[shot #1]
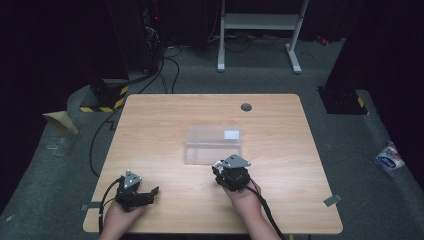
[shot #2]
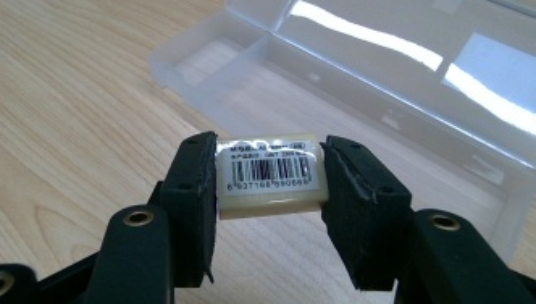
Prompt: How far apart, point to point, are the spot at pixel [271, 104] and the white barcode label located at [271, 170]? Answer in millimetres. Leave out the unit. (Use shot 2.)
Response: 129

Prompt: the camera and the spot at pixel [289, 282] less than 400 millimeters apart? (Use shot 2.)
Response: yes

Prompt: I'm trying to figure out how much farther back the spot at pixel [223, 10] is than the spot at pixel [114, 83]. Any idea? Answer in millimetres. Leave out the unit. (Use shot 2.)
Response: 53

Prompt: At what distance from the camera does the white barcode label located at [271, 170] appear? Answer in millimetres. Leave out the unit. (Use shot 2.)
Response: 98

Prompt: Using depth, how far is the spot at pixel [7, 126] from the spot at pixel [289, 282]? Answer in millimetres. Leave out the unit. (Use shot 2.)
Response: 180

